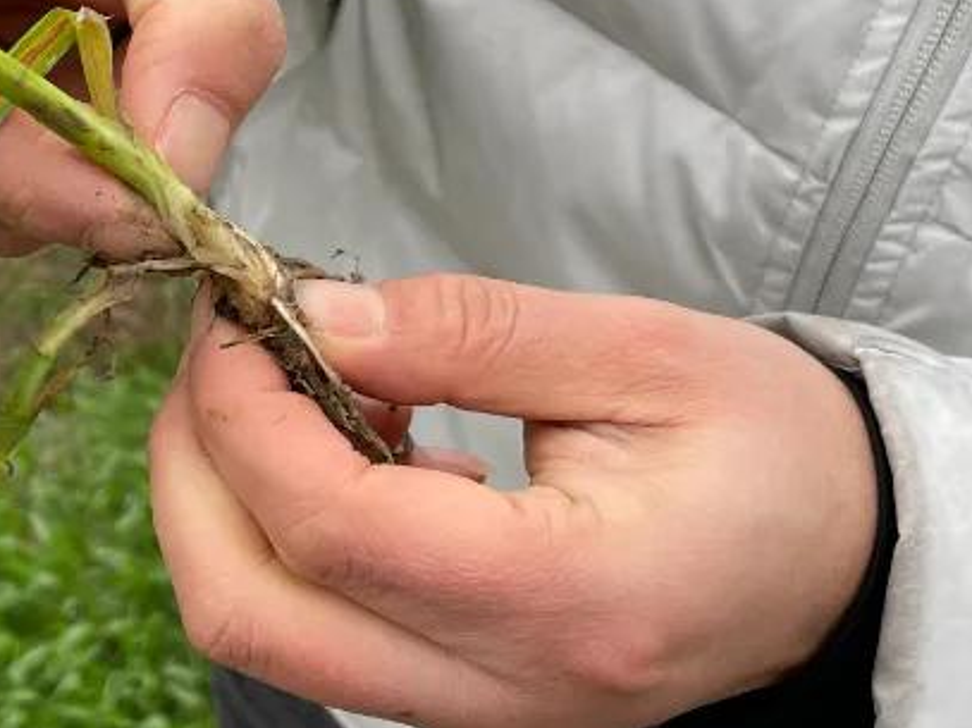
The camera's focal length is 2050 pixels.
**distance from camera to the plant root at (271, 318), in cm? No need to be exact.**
36 centimeters

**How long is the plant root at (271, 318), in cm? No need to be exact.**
6 centimeters

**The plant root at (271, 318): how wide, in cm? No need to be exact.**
2 centimeters

